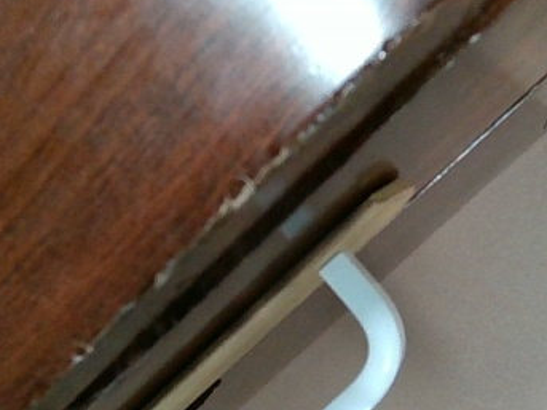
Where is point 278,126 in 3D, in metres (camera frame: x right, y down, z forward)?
(0.001, -0.010, 0.084)

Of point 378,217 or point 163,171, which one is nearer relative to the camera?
point 163,171

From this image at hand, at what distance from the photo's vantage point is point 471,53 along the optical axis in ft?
0.325

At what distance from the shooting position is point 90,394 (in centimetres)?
10.4

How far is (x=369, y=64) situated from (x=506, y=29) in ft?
0.113

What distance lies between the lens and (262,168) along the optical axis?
3.31 inches

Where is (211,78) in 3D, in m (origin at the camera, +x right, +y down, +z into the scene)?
(-0.008, -0.017, 0.088)

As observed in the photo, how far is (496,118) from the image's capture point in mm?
160

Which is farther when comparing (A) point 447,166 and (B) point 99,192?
(A) point 447,166

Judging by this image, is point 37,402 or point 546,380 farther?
point 546,380

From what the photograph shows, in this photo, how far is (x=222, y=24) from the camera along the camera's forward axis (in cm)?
8.8

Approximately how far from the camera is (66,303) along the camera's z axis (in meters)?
0.091

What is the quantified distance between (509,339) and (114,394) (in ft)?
0.680

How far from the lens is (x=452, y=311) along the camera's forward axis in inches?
10.86

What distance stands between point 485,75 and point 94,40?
0.069 meters

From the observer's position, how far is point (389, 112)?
0.314 feet

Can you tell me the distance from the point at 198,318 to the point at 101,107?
1.57 inches
